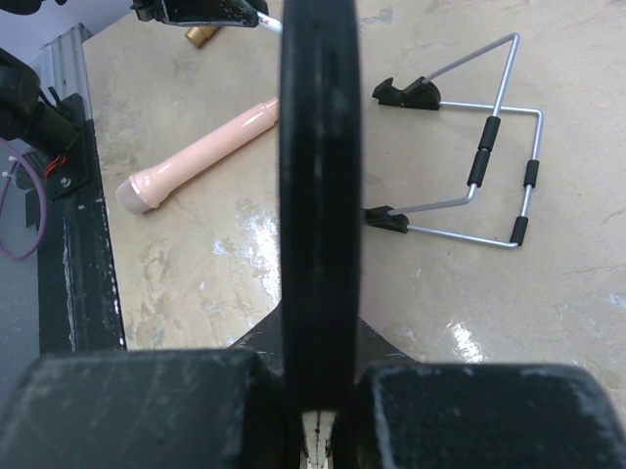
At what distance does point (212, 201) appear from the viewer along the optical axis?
0.470m

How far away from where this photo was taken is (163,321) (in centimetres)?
42.9

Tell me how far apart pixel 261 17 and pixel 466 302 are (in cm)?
29.7

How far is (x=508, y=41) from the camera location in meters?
0.425

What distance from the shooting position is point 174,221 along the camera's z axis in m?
0.477

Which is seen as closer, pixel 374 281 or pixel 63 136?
pixel 374 281

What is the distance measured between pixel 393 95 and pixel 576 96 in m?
0.181

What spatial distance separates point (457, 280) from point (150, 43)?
0.622 meters

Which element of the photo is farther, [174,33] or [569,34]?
[174,33]

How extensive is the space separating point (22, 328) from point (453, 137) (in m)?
0.568

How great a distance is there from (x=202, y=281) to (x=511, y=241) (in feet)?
1.046

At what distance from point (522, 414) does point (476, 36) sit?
1.654 feet

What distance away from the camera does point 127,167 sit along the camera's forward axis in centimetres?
54.1

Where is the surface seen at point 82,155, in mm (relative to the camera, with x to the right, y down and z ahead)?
(-353, -126, 565)

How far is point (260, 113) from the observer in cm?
46.1

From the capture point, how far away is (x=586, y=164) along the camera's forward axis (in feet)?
1.153

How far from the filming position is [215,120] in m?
0.521

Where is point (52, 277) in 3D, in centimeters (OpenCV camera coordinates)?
(-35.2, 4.9, 49.9)

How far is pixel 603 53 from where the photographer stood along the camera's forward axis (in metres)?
0.386

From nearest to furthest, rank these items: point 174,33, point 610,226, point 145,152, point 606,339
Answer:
point 606,339, point 610,226, point 145,152, point 174,33

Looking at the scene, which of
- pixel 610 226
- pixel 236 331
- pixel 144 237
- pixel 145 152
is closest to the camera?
pixel 610 226

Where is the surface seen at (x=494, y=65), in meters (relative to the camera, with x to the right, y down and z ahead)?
(0.191, -0.192, 0.419)

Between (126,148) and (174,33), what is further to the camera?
(174,33)
